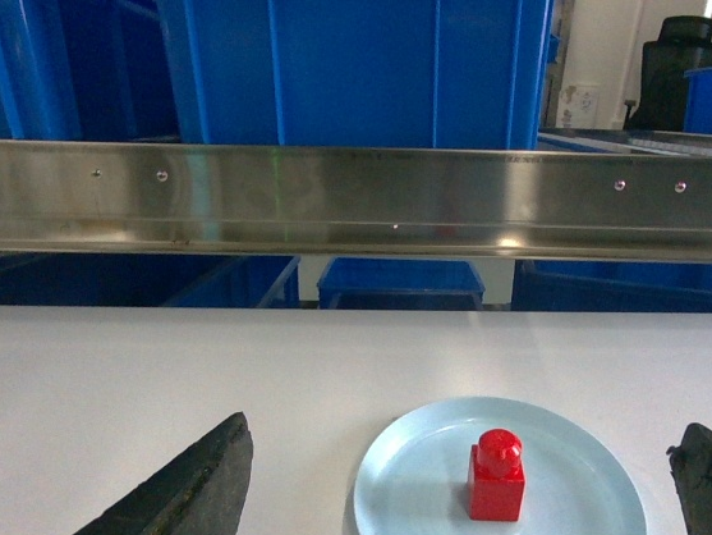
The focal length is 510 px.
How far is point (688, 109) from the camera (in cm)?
102.7
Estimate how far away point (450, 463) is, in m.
0.36
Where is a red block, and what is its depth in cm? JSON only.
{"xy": [497, 470], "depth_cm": 30.8}
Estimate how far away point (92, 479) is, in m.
0.35
